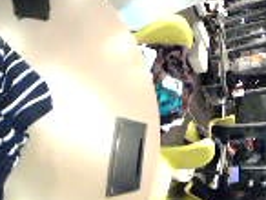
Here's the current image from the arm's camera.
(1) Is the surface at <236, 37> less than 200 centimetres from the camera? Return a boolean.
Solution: False
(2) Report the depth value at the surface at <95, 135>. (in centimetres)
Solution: 34.2 centimetres.
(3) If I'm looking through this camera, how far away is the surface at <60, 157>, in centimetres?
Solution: 27.6 centimetres.
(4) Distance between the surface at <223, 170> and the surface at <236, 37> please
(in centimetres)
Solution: 572.3 centimetres.
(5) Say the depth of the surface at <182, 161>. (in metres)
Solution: 0.909 metres.
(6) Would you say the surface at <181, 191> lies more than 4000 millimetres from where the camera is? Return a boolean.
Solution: False
